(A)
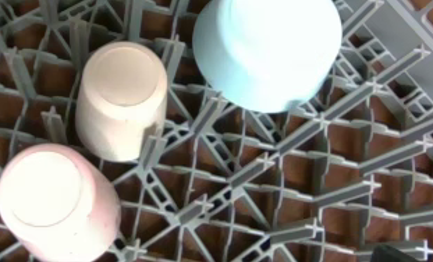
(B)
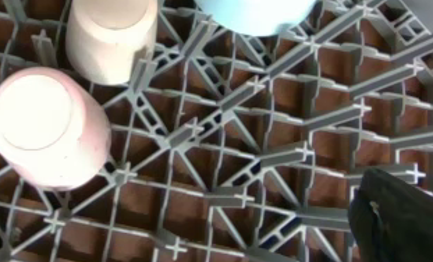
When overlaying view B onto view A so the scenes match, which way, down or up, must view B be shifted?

down

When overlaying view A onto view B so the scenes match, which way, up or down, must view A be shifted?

up

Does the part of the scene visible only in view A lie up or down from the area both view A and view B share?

up

